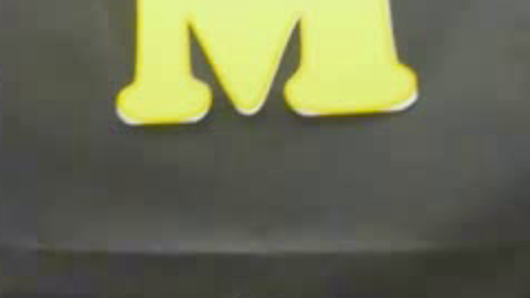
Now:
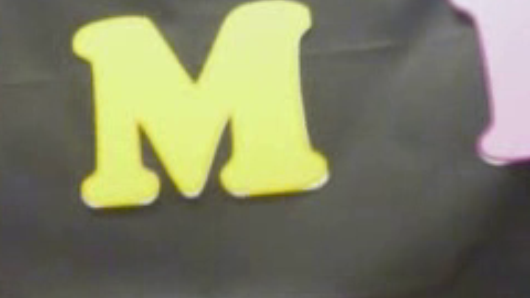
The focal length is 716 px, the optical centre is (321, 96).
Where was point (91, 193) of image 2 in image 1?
[129, 106]
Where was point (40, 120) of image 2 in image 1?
[73, 19]
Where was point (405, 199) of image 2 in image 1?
[508, 127]
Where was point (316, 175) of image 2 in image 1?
[402, 93]
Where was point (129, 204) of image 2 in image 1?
[173, 121]
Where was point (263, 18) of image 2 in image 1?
out of view
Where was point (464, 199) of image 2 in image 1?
out of view
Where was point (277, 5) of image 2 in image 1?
out of view
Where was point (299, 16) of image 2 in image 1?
out of view
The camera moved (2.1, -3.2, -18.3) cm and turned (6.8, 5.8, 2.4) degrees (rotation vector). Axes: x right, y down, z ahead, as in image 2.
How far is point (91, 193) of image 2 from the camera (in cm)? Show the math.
Match in image 1: (129, 106)
Lens distortion: too large to triangulate
Depth by eye: about 99.4 cm
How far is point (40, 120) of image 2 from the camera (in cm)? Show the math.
Match in image 1: (73, 19)
Lens distortion: too large to triangulate
Depth by eye: about 100.7 cm
